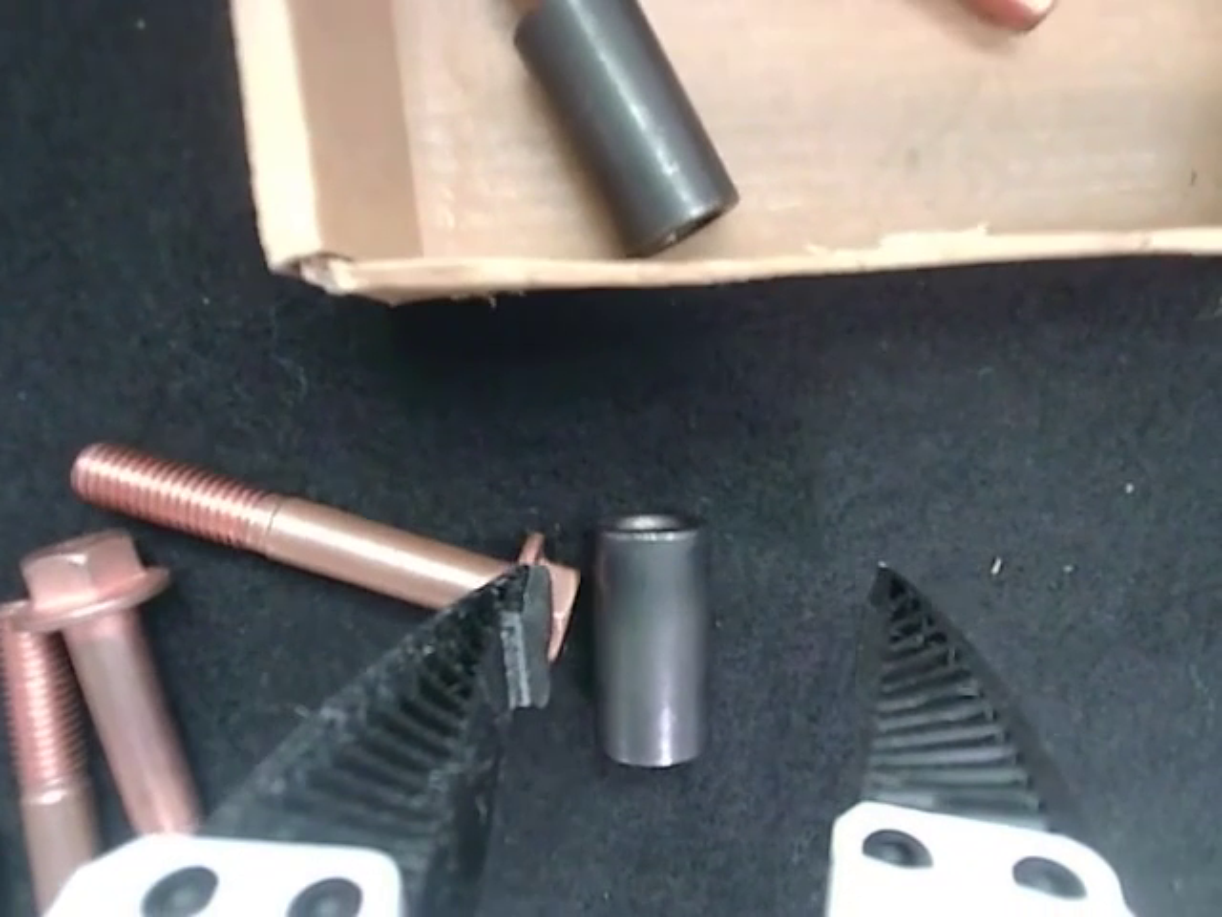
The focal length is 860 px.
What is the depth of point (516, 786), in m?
0.140
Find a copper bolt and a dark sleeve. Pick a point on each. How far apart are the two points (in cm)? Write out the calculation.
Copper bolt: at (316, 545), depth ~ 12.7 cm
Dark sleeve: at (650, 661), depth ~ 12.8 cm
Difference in the image plane ~ 5.2 cm
Depth difference = 12.8 - 12.7 = 0.1 cm
Distance = sqrt(difference in the image plane**2 + depth difference**2) = sqrt(5.2**2 + 0.1**2) = 5.2 cm
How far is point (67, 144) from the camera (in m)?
0.118
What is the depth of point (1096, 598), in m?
0.137
